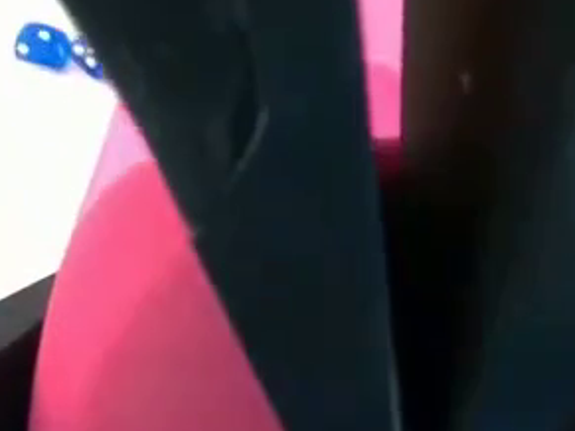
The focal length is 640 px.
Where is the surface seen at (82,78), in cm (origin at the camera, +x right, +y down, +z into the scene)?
(-7.4, -5.0, 23.4)

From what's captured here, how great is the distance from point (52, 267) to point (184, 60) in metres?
0.21

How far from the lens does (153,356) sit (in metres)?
0.07

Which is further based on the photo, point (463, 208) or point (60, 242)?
point (60, 242)

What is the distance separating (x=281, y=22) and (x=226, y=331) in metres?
0.04

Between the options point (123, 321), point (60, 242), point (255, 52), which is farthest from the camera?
point (60, 242)

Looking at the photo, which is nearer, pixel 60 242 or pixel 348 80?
pixel 348 80

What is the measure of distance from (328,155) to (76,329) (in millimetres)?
40

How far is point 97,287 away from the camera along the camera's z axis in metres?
0.07

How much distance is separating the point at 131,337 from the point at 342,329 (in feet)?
0.09

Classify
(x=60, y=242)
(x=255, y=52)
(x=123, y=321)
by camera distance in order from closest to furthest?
1. (x=255, y=52)
2. (x=123, y=321)
3. (x=60, y=242)

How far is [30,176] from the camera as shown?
9.19 inches

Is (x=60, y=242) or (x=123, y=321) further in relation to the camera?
(x=60, y=242)

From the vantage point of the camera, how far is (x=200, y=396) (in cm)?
6.7

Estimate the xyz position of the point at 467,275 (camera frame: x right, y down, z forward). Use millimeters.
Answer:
(15, 5, 52)

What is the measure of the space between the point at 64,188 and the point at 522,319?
20.9 centimetres

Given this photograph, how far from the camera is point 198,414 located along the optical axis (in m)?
0.07

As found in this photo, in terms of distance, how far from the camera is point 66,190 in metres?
0.23

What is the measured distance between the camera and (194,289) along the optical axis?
0.07 m

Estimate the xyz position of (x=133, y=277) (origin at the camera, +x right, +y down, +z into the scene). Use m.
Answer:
(-0.016, 0.006, 0.069)

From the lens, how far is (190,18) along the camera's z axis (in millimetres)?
37

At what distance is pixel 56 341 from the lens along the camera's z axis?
7.1cm
